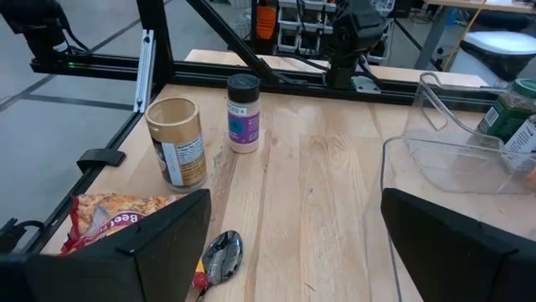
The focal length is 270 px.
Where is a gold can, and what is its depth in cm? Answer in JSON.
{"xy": [175, 143], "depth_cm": 29.7}
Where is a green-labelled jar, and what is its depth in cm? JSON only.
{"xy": [511, 122], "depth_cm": 42.4}
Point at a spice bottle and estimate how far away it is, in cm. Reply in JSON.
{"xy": [244, 113], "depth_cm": 36.8}
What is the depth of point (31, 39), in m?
0.52
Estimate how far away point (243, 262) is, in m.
0.29
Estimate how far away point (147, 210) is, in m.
0.29
